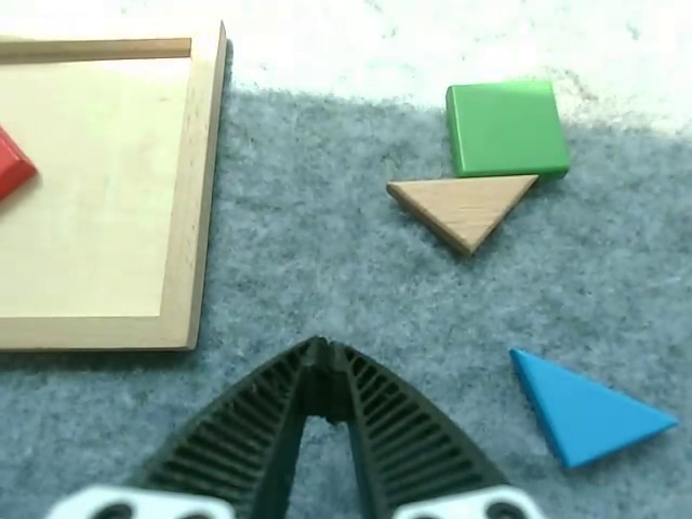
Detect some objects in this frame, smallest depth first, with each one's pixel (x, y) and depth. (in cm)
- blue triangle block: [583, 421]; 13.6 cm
- wooden triangle block: [463, 212]; 15.3 cm
- green square block: [508, 128]; 16.0 cm
- wooden tray: [106, 247]; 16.1 cm
- red block: [16, 168]; 16.4 cm

